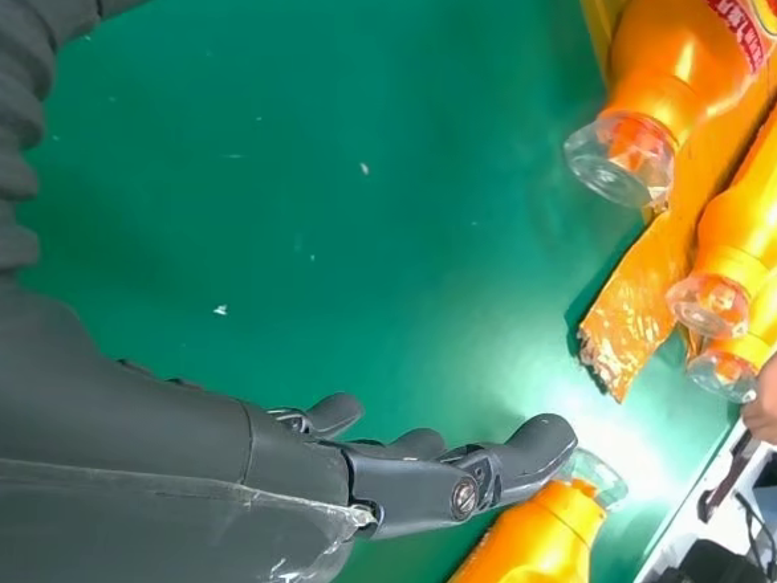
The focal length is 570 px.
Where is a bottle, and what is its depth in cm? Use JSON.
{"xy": [708, 17], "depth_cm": 28.4}
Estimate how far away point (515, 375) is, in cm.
36.3
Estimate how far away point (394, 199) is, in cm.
25.9
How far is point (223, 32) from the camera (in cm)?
19.1
